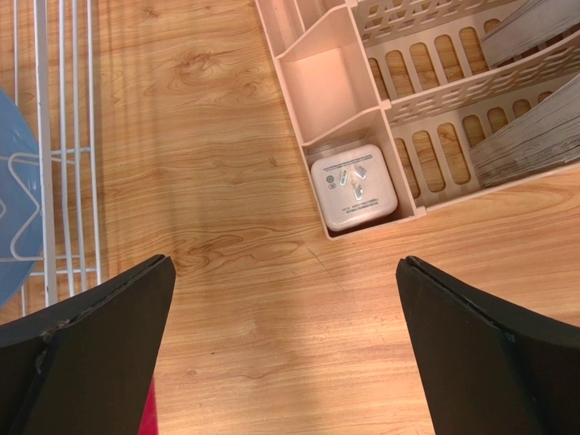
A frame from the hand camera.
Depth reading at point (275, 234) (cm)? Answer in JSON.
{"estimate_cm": 37}

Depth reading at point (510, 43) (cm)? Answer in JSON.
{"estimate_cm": 32}

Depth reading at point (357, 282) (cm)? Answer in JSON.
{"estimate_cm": 36}

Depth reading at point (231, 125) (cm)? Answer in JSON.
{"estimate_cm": 37}

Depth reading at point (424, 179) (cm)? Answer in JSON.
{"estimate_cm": 36}

